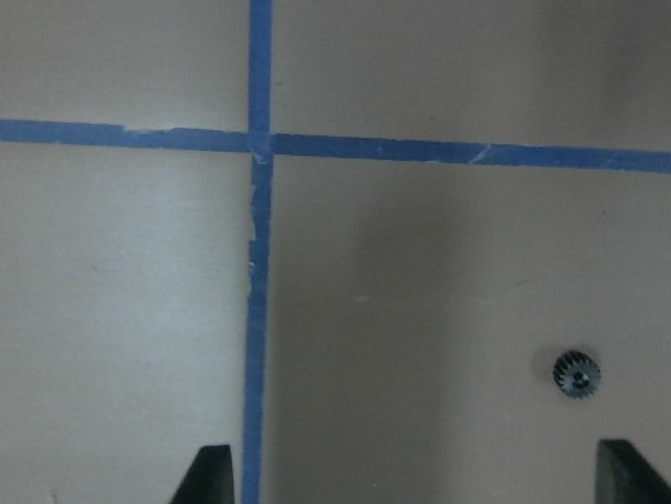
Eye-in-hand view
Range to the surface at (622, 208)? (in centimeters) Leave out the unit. 28.2
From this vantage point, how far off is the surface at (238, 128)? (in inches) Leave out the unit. 11.0
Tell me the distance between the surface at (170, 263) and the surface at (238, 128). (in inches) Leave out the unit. 2.9
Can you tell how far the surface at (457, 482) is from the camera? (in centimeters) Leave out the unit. 31.8
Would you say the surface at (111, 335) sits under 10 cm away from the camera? No.
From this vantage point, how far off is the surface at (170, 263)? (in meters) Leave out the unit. 0.294
